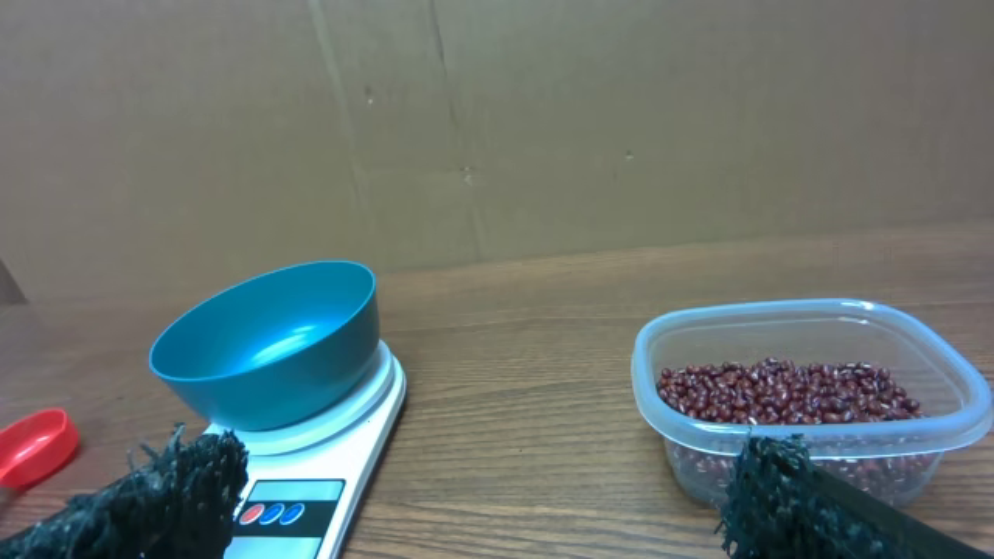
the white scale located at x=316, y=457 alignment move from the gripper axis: 0.12 m to the left; 0.18 m down
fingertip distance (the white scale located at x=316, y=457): 0.29 m
